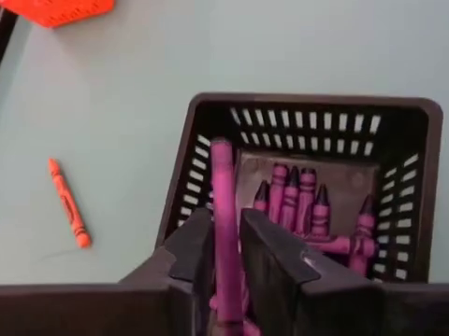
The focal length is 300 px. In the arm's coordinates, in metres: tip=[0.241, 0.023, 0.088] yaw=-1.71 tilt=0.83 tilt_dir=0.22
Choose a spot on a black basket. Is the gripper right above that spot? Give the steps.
Black basket: at (414, 201)
Where the gripper would land: (225, 223)
Offset right in the image ≈ 0.071 m
Offset up in the image ≈ 0.013 m
Image right, in the arm's axes = (cos(yaw), sin(yaw)) = (cos(-1.71), sin(-1.71)) = (-0.139, -0.990)
Image up, in the arm's axes = (-sin(yaw), cos(yaw)) = (0.990, -0.139)
Move = offset right · image right + offset up · image up = 0.071 · (-0.139, -0.990) + 0.013 · (0.990, -0.139) = (0.003, -0.072) m
Target = tip + move = (0.241, 0.023) + (0.003, -0.072) = (0.244, -0.049) m
Length of the move = √(0.003² + (-0.072)²) = 0.072 m
Lined up (within 0.02 m)? 0.072 ≥ 0.02, so no
